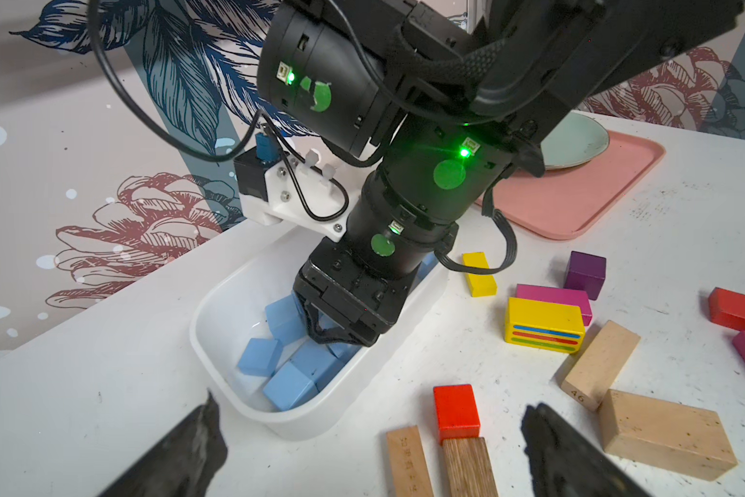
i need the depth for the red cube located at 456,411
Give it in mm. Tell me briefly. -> In camera coordinates, the red cube located at 456,411 has a depth of 233 mm.
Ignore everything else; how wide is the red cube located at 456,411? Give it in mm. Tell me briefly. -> The real-world width of the red cube located at 456,411 is close to 29 mm.
